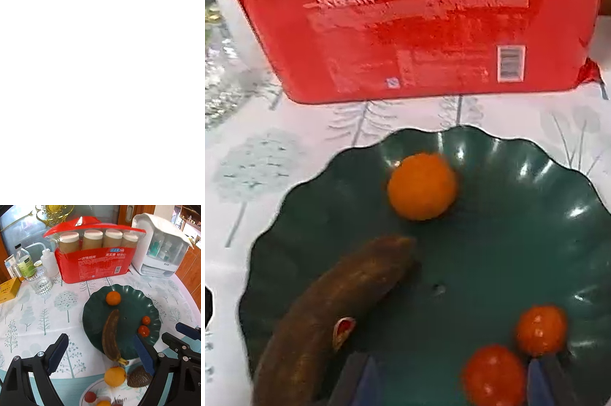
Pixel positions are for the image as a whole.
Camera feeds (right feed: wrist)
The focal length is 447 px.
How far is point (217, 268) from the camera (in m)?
0.302
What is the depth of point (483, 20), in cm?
30.3
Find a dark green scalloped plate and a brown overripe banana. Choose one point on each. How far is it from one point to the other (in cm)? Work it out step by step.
Dark green scalloped plate: pixel (560, 229), depth ≈ 28.4 cm
Brown overripe banana: pixel (333, 309), depth ≈ 23.6 cm
Difference in the image plane ≈ 14.2 cm
Depth difference = 28.4 − 23.6 = 4.8 cm
Distance = √(difference in the image plane² + depth difference²) = √(14.2² + 4.8²) = 15.0 cm
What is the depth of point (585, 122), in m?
0.353
